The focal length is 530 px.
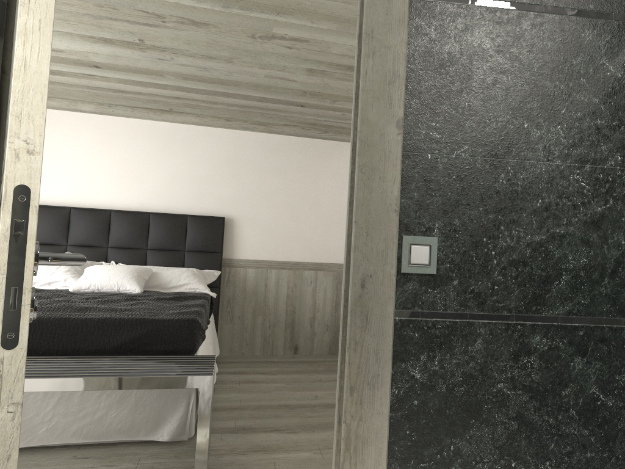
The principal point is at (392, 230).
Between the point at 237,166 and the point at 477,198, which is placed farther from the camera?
the point at 237,166

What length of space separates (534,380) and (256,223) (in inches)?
201

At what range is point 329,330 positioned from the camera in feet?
21.9

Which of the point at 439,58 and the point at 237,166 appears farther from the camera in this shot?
the point at 237,166

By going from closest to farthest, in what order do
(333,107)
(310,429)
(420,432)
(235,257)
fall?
(420,432)
(310,429)
(333,107)
(235,257)

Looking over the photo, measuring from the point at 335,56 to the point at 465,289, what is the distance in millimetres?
2846

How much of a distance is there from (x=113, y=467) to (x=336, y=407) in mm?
1932

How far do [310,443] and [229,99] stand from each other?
3.56m

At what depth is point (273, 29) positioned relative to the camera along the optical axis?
145 inches

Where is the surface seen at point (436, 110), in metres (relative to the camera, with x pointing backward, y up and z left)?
(-1.88, 0.42, -0.15)

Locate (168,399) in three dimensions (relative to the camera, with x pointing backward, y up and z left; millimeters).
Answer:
(-3420, -1080, 1440)

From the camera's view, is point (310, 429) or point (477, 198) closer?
point (477, 198)

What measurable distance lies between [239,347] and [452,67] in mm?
5285

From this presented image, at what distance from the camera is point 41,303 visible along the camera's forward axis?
383cm

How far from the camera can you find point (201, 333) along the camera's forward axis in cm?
360

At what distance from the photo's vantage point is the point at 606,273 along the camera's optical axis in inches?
76.2

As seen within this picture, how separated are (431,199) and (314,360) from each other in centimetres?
480

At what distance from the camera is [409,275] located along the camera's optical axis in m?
1.85

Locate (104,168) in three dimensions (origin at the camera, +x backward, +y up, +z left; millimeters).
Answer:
(-6003, 694, 3246)

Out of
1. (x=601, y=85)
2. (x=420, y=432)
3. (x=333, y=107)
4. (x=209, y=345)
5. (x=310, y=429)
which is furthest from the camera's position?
(x=333, y=107)

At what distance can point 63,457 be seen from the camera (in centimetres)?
310

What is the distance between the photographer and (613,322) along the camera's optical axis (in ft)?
6.33

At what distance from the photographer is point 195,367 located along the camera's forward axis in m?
3.11
